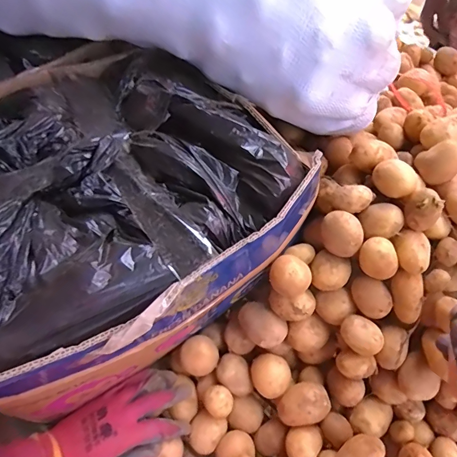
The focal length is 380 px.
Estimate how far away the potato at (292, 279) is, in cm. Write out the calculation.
Opposite edges: (290, 254), (290, 298)
Actual size ≈ 4.9 cm
Size in pixels = 298 - 254 = 44 px
Distance from the camera = focal length · actual size / size in pixels = 380 · 4.9 / 44 = 42.3 cm
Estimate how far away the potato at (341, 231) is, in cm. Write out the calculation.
Opposite edges: (342, 210), (342, 258)
Actual size ≈ 5.4 cm
Size in pixels = 258 - 210 = 48 px
Distance from the camera = focal length · actual size / size in pixels = 380 · 5.4 / 48 = 42.8 cm
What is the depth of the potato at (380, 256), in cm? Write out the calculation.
Opposite edges: (379, 236), (379, 280)
Actual size ≈ 4.9 cm
Size in pixels = 280 - 236 = 44 px
Distance from the camera = focal length · actual size / size in pixels = 380 · 4.9 / 44 = 42.3 cm
